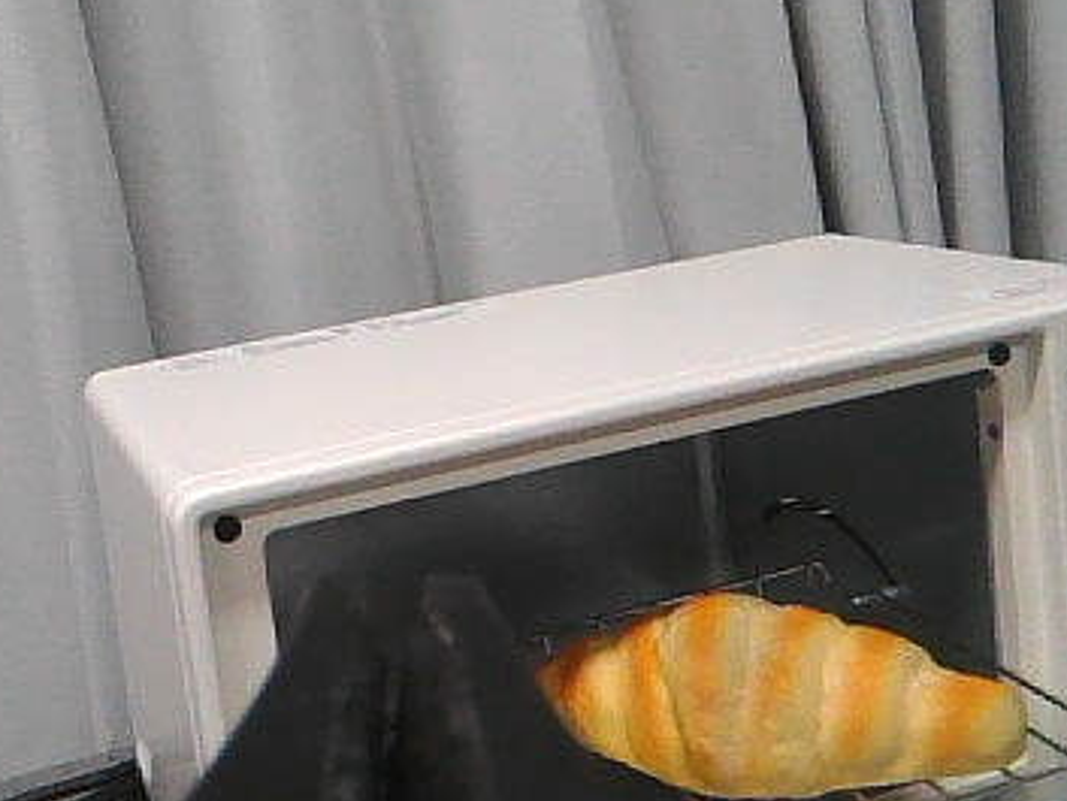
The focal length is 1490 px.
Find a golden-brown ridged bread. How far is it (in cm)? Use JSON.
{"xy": [729, 693], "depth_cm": 45.3}
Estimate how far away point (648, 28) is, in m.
0.81
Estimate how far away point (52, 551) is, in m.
0.72
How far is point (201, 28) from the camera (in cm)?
71.6
